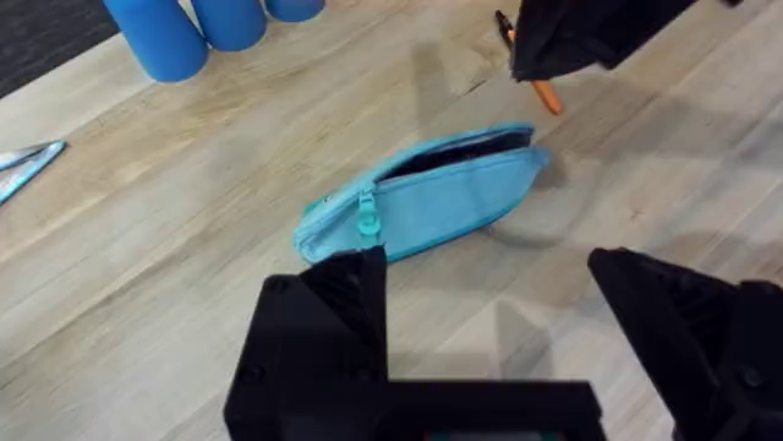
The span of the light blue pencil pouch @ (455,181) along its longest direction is 224 mm.
